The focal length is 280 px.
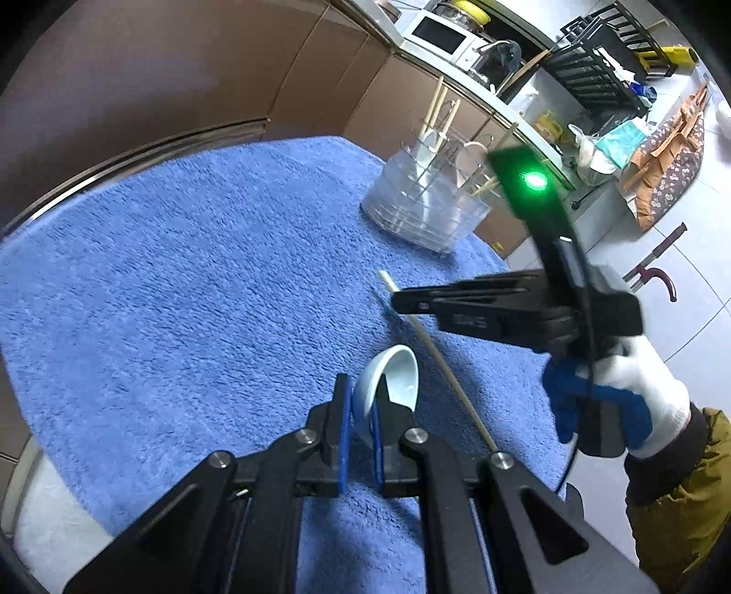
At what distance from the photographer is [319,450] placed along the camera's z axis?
0.248ft

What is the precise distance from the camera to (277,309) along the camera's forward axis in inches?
7.44

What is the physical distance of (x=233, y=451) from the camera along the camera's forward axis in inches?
4.77

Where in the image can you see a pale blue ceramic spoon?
(393,374)

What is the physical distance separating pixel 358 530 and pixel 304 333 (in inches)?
5.26

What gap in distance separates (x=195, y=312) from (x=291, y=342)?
67 mm

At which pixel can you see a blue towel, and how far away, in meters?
(182, 283), 0.159 meters

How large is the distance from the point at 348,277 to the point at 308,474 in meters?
0.194

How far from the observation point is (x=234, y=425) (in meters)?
0.130

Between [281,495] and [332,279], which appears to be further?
[332,279]

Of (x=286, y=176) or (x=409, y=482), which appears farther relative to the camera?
(x=286, y=176)

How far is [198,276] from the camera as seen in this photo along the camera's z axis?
0.169 meters

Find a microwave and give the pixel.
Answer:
(438, 31)

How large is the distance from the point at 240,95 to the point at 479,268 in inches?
19.91

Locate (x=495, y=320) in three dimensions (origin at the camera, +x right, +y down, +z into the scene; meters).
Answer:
(0.070, 0.007, 0.136)

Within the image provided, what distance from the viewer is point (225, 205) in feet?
0.720

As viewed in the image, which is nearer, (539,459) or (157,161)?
(539,459)

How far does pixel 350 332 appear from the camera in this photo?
21.1 cm

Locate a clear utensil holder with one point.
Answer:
(424, 210)

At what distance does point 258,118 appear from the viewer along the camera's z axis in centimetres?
45.3

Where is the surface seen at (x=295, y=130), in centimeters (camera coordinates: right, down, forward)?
(-18.3, -48.7, 64.6)
